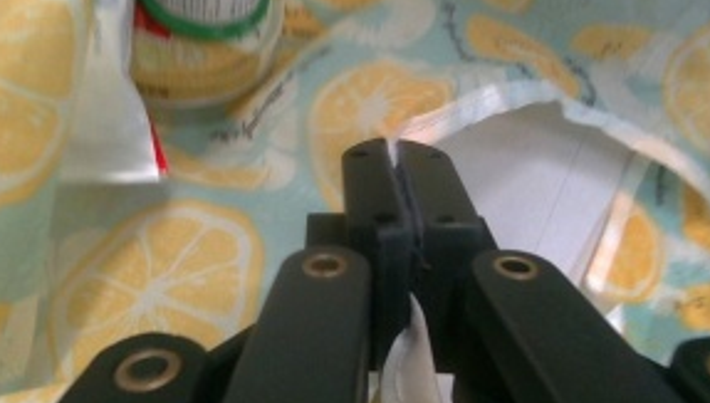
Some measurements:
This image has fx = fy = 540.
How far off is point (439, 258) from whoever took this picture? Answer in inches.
3.4in
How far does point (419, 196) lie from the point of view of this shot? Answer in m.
0.098m
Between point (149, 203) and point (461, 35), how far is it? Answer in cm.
13.3cm
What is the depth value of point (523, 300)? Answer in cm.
7.2cm
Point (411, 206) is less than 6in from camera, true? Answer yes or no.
yes
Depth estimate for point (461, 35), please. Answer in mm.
214mm
